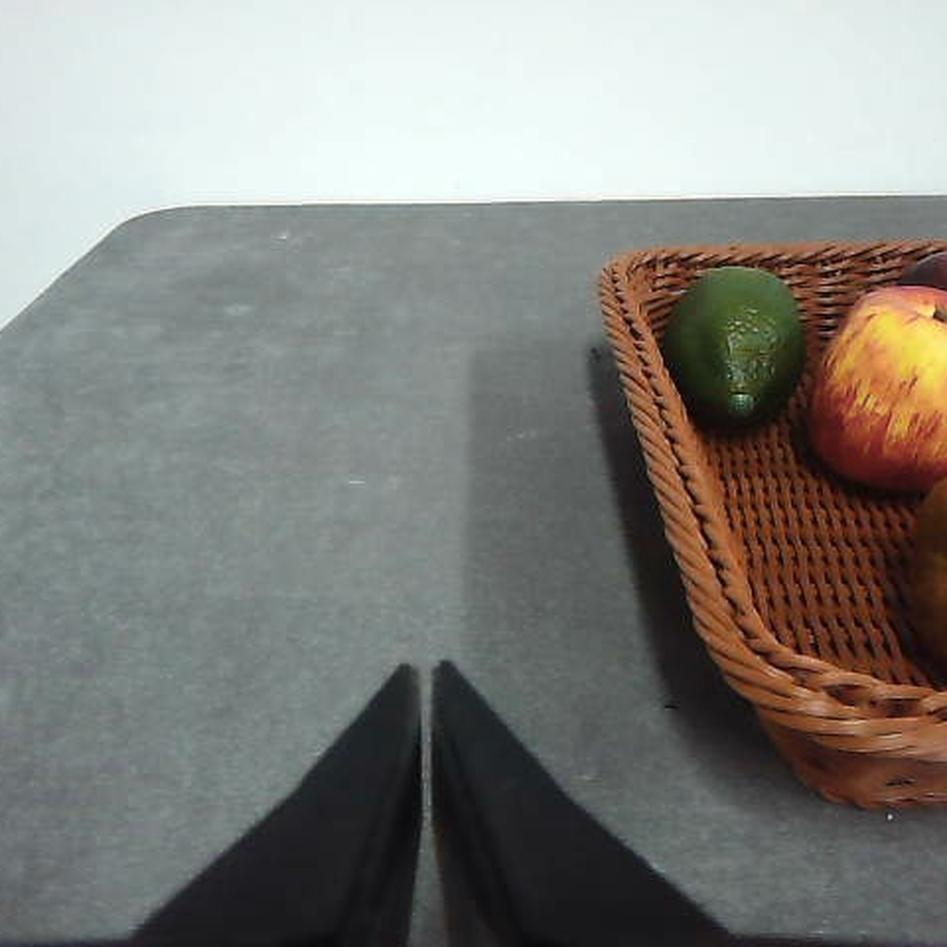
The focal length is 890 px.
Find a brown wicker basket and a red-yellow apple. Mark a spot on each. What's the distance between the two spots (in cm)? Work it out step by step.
Brown wicker basket: at (792, 557), depth ≈ 31.0 cm
Red-yellow apple: at (922, 375), depth ≈ 30.0 cm
Gap across the image ≈ 7.3 cm
Depth gap = 31.0 − 30.0 = 1.0 cm
Total distance = √(gap across the image² + depth gap²) = √(7.3² + 1.0²) = 7.4 cm
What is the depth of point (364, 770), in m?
0.092
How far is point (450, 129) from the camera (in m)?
0.678
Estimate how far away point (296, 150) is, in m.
0.689
